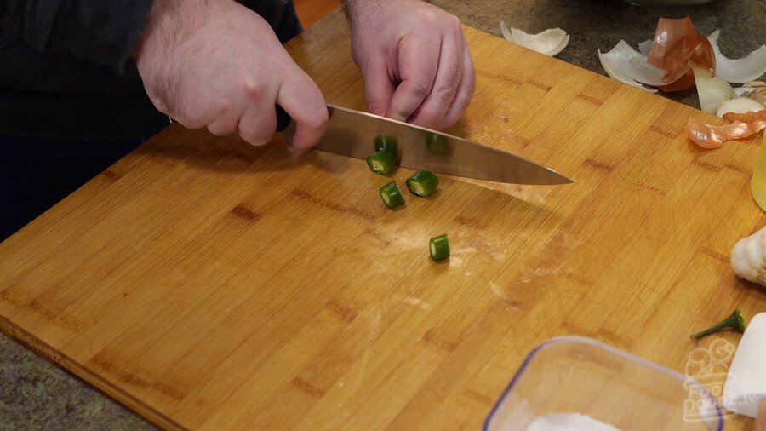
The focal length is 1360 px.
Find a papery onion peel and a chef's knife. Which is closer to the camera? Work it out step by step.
Papery onion peel: at (538, 40), depth ≈ 116.2 cm
Chef's knife: at (425, 147), depth ≈ 96.6 cm
Compare the depths: 96.6 < 116.2
Answer: chef's knife
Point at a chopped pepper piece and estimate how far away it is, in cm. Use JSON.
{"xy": [724, 324], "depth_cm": 86.1}
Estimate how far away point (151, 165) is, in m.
0.985
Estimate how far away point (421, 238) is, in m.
0.930
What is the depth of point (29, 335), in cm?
88.1
